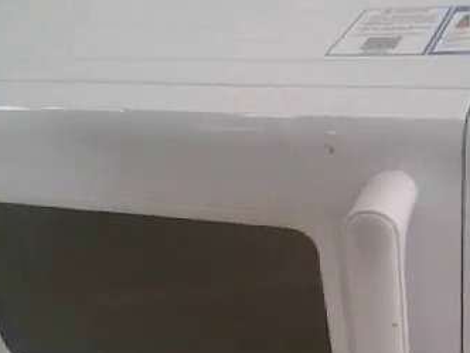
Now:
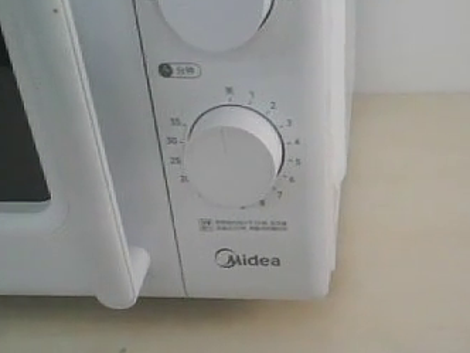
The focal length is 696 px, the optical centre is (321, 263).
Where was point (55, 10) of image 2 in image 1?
[394, 324]
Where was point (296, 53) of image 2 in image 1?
out of view
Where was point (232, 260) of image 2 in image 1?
out of view
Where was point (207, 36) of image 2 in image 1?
out of view
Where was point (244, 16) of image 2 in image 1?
out of view
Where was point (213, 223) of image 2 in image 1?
out of view
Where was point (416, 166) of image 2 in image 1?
out of view
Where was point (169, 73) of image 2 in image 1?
out of view
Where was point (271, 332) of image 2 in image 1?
out of view
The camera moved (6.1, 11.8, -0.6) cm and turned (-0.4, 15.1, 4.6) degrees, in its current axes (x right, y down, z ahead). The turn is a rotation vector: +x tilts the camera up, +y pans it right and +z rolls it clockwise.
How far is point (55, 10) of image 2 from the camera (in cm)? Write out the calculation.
Same point in image 1: (394, 324)
Lens distortion: small
Without the rotation = (394, 324) rotated by (0.4, -15.1, -4.6) degrees = (214, 321)
Shift in y = 321 − 10 = 311 px
Pixels from centre = 321 − 263 = 58 px
Depth = (focal length × move down − pixels from centre × move ahead) / shift = (696 × 11.8 − 58 × (-0.6)) / 311 = (8212.8 − (-34.8)) / 311 = 8247.6 / 311 = 26.5 cm
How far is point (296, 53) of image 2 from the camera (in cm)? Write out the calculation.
Same point in image 1: out of view, so can't triangulate
Depth by eye ≈ 30.1 cm
